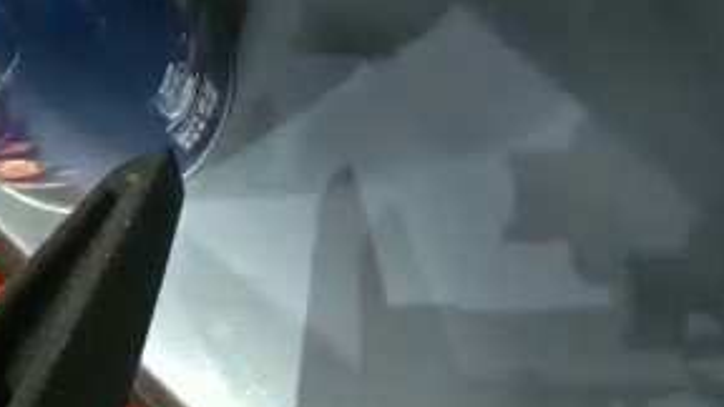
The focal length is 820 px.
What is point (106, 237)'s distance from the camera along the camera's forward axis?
4.11 inches

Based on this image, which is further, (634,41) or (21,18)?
(634,41)

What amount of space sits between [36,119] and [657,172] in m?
0.155

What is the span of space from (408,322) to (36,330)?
127 millimetres

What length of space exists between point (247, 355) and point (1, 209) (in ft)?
0.236

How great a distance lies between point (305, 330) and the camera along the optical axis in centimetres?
21.2

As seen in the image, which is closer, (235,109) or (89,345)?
(89,345)

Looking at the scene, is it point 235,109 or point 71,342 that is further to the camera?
point 235,109

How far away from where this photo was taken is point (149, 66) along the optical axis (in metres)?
0.159

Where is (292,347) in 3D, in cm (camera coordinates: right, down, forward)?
(-1.7, 3.6, 21.1)

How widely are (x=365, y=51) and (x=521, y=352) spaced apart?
0.091 metres

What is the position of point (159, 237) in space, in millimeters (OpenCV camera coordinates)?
(-28, 5, 119)

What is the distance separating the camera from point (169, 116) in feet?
0.596

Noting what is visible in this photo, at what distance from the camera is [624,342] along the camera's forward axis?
210 mm

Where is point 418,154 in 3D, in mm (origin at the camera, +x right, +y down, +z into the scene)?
(15, -13, 220)

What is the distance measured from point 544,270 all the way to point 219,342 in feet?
0.279

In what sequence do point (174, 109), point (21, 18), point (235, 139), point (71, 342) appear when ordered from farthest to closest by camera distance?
1. point (235, 139)
2. point (174, 109)
3. point (21, 18)
4. point (71, 342)

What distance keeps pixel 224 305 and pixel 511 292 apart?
0.073m

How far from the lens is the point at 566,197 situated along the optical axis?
21.8 cm

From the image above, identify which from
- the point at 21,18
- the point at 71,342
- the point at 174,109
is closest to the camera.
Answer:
the point at 71,342

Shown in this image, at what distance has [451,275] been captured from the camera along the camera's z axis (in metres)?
0.214

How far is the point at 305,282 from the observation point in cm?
21.4

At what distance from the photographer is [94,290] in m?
0.097
